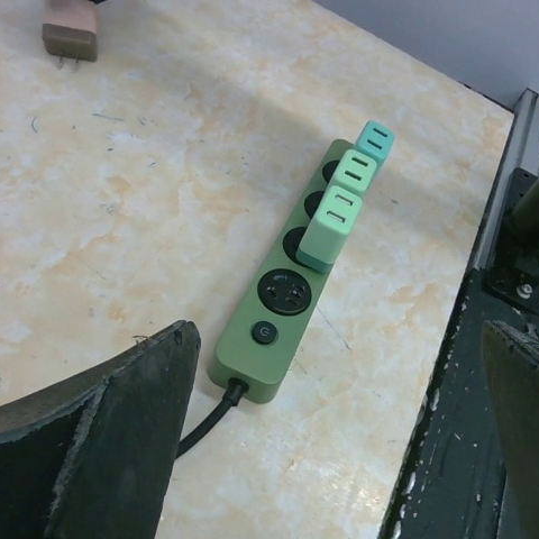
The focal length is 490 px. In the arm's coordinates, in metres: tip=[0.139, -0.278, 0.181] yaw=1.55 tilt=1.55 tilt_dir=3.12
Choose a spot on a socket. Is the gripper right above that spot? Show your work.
Socket: at (248, 359)
Going straight down, the gripper lands at: (251, 483)
Gap right in the picture ≈ -0.013 m
Gap up in the picture ≈ 0.061 m
Picture right, in the arm's axes = (cos(yaw), sin(yaw)) = (cos(1.55), sin(1.55)) = (0.021, 1.000)
Picture up, in the arm's axes = (-sin(yaw), cos(yaw)) = (-1.000, 0.021)
Move = gap right × picture right + gap up × picture up = -0.013 × (0.021, 1.000) + 0.061 × (-1.000, 0.021) = (-0.061, -0.012) m
New position = tip + move = (0.139, -0.278) + (-0.061, -0.012) = (0.078, -0.290) m
Distance to move = √((-0.061)² + (-0.012)²) = 0.062 m
Lined up (within 0.02 m)? 0.062 ≥ 0.02, so no
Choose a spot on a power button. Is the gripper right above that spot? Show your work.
Power button: at (265, 330)
Going straight down, the gripper lands at: (251, 483)
Gap right in the picture ≈ -0.006 m (measured in the arm's xy plane; from this camera angle, the point appears right of the landing spot)
Gap up in the picture ≈ 0.082 m
Picture right, in the arm's axes = (cos(yaw), sin(yaw)) = (cos(1.55), sin(1.55)) = (0.021, 1.000)
Picture up, in the arm's axes = (-sin(yaw), cos(yaw)) = (-1.000, 0.021)
Move = gap right × picture right + gap up × picture up = -0.006 × (0.021, 1.000) + 0.082 × (-1.000, 0.021) = (-0.082, -0.004) m
New position = tip + move = (0.139, -0.278) + (-0.082, -0.004) = (0.057, -0.282) m
Distance to move = √((-0.082)² + (-0.004)²) = 0.082 m
Lined up (within 0.02 m)? 0.082 ≥ 0.02, so no
